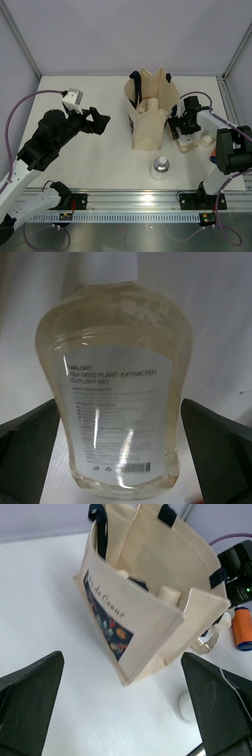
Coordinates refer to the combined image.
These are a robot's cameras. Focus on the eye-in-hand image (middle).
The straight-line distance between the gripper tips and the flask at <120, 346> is 0.054 m.
